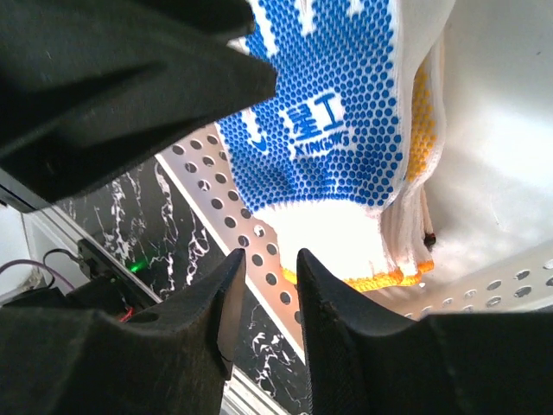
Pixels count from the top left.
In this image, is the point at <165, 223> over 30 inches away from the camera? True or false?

false

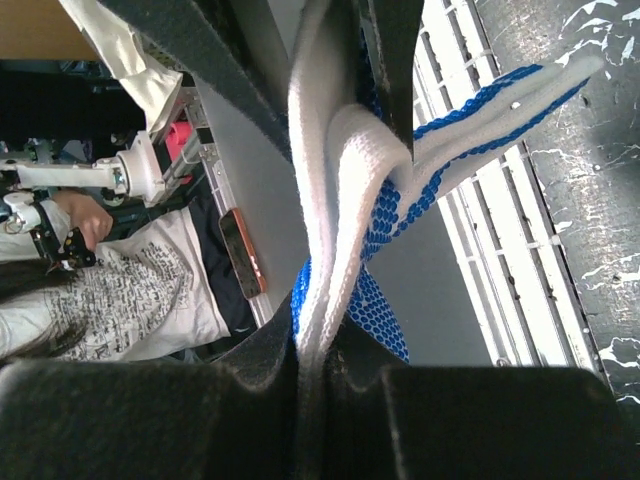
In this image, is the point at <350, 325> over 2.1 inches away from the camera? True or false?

true

